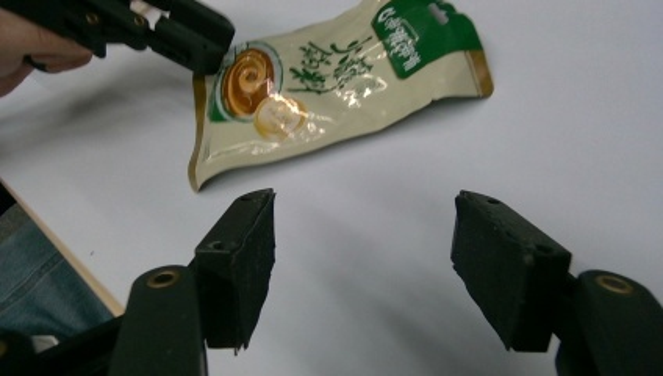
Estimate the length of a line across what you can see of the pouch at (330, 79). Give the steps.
Actual size ≈ 18.1 cm
Edge pixels: (195, 123), (476, 32)
Size in pixels = √((476 − 195)² + (123 − 32)²) = 295 px
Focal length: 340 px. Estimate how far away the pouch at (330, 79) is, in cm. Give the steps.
Distance = focal length × actual size ÷ size in pixels = 340 × 18.1 ÷ 295 = 20.9 cm
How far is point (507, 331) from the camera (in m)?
0.07
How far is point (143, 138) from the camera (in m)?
0.24
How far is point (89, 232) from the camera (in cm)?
19.9
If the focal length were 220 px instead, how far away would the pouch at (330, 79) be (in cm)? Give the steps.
Distance = focal length × actual size ÷ size in pixels = 220 × 18.1 ÷ 295 = 13.5 cm
